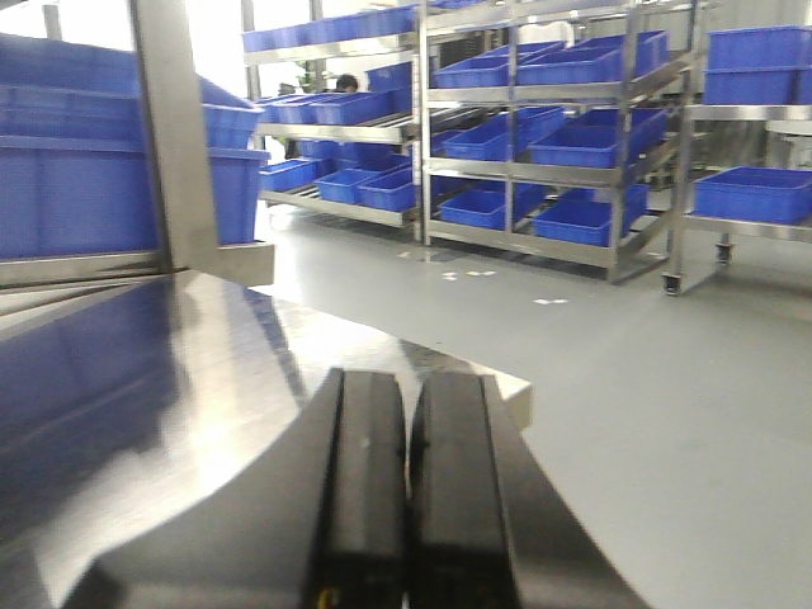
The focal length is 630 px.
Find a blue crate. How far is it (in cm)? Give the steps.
Location: (754, 47)
Opposite edges: (759, 28), (760, 67)
Size in pixels = sqrt((760 - 759)^2 + (67 - 28)^2) = 39 px
True size: about 14.6 cm
Depth = focal length * true size / size in pixels = 630 * 14.6 / 39 = 235.8 cm
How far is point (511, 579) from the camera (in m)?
0.068
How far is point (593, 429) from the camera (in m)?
1.823
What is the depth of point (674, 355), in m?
2.250
